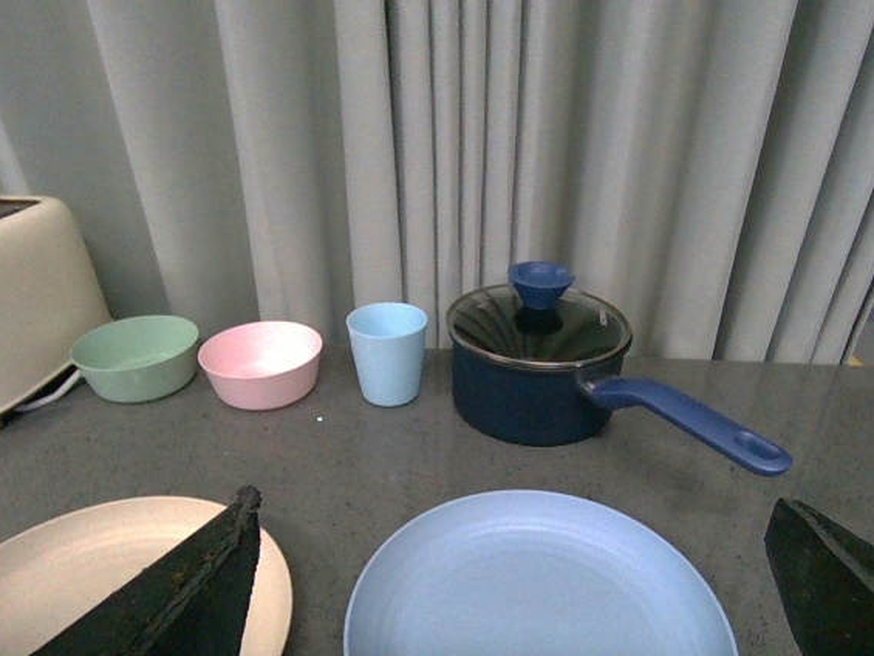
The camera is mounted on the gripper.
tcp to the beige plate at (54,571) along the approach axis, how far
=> 0.209 meters
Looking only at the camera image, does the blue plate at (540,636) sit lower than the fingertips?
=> Yes
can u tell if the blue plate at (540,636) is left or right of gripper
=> Right
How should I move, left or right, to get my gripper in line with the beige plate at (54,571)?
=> Left
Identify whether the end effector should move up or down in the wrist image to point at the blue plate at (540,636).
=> Down
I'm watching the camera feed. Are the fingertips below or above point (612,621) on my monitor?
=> Above
